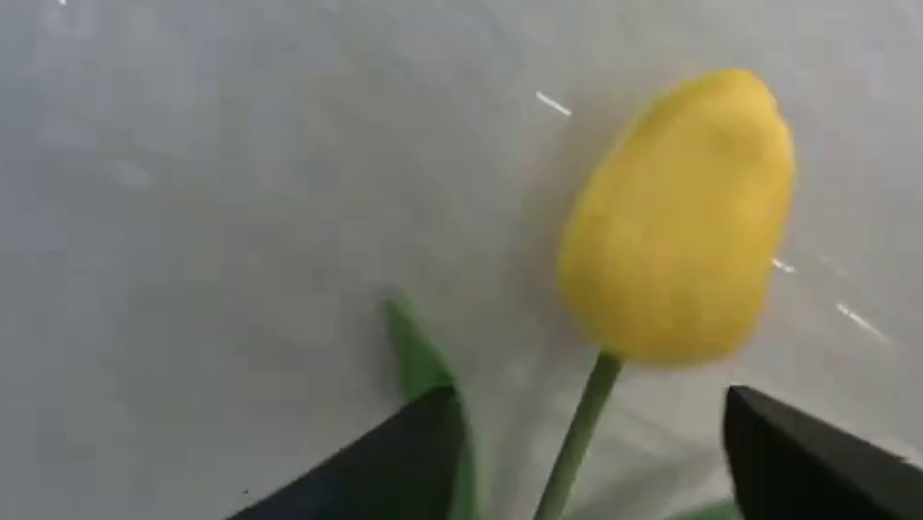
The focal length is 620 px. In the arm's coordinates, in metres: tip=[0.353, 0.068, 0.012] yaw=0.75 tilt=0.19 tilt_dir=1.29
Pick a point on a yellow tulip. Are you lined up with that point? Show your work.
Yellow tulip: at (675, 217)
Going straight down, the gripper lands at: (576, 363)
Offset right in the image: about 0.009 m
Offset up in the image: about 0.035 m
Image right, in the arm's axes = (cos(yaw), sin(yaw)) = (cos(0.75), sin(0.75)) = (0.732, 0.682)
Image up, in the arm's axes = (-sin(yaw), cos(yaw)) = (-0.682, 0.732)
Move = offset right * image right + offset up * image up = 0.009 * (0.732, 0.682) + 0.035 * (-0.682, 0.732) = (-0.017, 0.032) m
Goal = tip + move = (0.353, 0.068) + (-0.017, 0.032) = (0.336, 0.100) m
Distance to move = sqrt((-0.017)^2 + 0.032^2) = 0.036 m
Lined up (within 0.02 m)? 0.036 >= 0.02, so no
